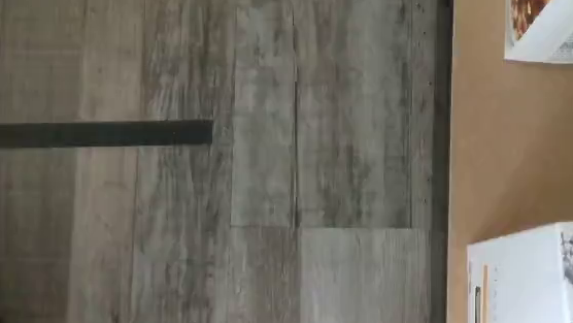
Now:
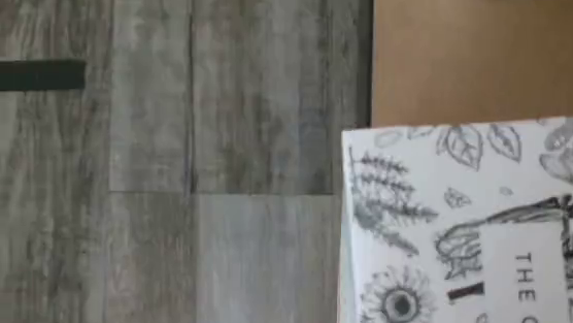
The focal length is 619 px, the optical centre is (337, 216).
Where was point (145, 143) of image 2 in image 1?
[259, 187]
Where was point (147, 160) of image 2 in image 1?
[261, 200]
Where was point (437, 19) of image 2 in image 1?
[504, 89]
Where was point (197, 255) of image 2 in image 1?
[300, 278]
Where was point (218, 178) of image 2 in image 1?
[318, 214]
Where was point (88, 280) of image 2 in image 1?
[213, 297]
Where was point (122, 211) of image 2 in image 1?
[240, 241]
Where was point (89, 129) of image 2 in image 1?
[214, 175]
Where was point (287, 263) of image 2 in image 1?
[374, 286]
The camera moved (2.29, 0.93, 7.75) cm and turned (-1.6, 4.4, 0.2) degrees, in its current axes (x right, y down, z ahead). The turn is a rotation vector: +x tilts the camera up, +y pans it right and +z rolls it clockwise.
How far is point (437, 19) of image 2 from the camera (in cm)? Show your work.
Same point in image 1: (504, 89)
Lens distortion: small
With the camera's turn undone = (504, 89) rotated by (1.6, -4.4, -0.2) degrees = (454, 73)
Disparity in y = 73 - 19 = 54 px
Pixels from centre = 73 - 216 = -143 px
Depth = (focal length · move down - pixels from centre · move ahead) / disparity = (619 · 0.93 - (-143) · 7.75) / 54 = (575.67 - (-1108.25)) / 54 = 1683.92 / 54 = 31.2 cm
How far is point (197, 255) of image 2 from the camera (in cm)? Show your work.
Same point in image 1: (300, 278)
Lens distortion: small
With the camera's turn undone = (300, 278) rotated by (1.6, -4.4, -0.2) degrees = (252, 261)
Disparity in x = 252 - 197 = 55 px
Pixels from centre = 252 - 337 = -85 px
Depth = (focal length · move right - pixels from centre · move ahead) / disparity = (619 · 2.29 - (-85) · 7.75) / 55 = (1417.51 - (-658.75)) / 55 = 2076.26 / 55 = 37.8 cm
